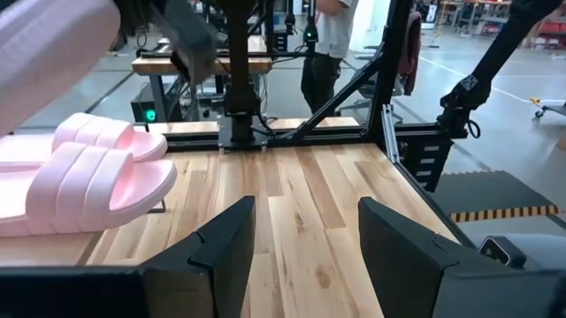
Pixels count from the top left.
viewer distance to the spot at pixel 351,259 = 462 mm
shallower of the spot at pixel 405,248 and the spot at pixel 150,107 = the spot at pixel 405,248
the spot at pixel 67,204 to the spot at pixel 453,47 straight line = 6343 mm
sensor-to-spot at pixel 240,229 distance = 81 mm
how much farther the spot at pixel 453,47 is than the spot at pixel 362,276 = 4798 mm
real distance the spot at pixel 150,107 to the spot at pixel 405,248 = 2343 mm
the spot at pixel 67,204 depth estimate = 273 mm
